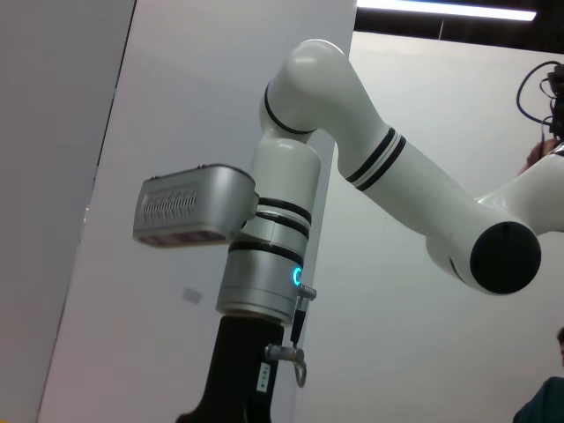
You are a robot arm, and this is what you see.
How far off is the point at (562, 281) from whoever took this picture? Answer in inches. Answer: Approximately 92.2 inches
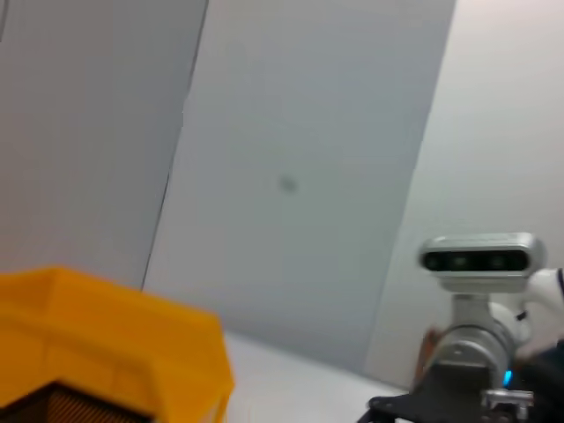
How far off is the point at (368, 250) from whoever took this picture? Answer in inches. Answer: Approximately 35.5 inches
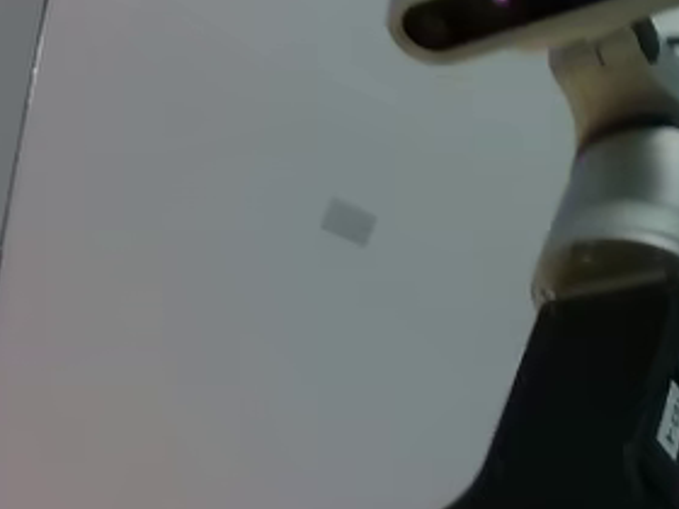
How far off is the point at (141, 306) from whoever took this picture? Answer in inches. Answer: Approximately 34.9 inches
